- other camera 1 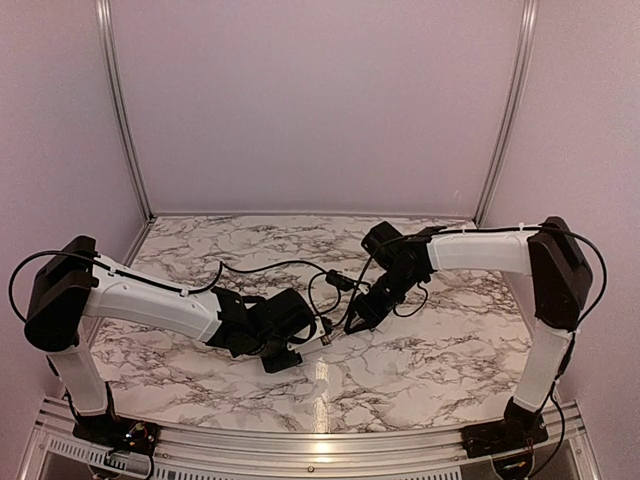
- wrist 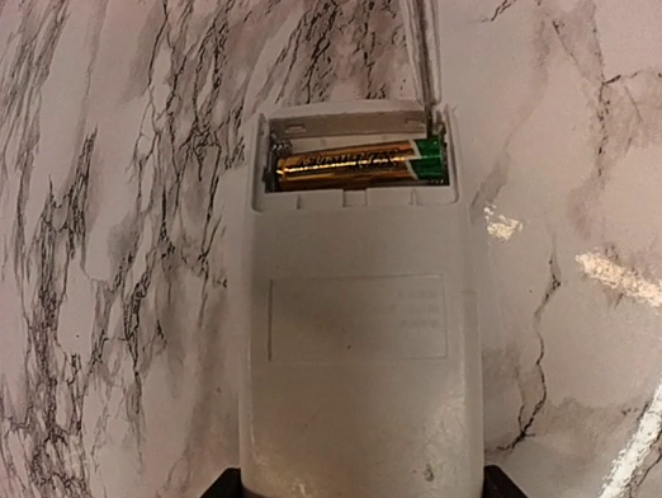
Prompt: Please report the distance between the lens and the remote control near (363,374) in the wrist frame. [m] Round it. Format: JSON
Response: {"value_m": 0.09}

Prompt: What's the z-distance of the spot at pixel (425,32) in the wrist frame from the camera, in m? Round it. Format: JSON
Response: {"value_m": 0.12}

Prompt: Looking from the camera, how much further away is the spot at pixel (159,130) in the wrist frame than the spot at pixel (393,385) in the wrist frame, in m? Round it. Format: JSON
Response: {"value_m": 0.09}

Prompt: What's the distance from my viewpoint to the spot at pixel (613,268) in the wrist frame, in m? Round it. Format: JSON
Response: {"value_m": 0.09}

